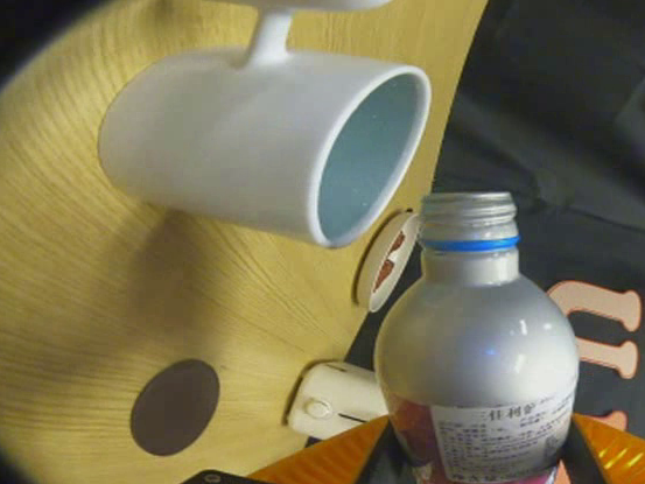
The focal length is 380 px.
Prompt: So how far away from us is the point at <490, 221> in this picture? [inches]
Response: 3.6 inches

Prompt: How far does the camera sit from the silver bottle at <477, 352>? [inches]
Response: 3.4 inches

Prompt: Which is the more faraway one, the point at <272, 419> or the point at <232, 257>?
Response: the point at <272, 419>

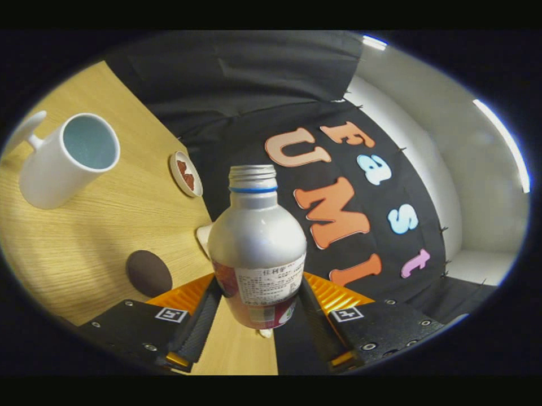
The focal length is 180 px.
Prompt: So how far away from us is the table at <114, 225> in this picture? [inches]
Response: 8.0 inches

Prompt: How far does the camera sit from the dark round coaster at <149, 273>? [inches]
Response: 9.2 inches

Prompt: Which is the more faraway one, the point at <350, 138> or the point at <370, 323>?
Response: the point at <350, 138>

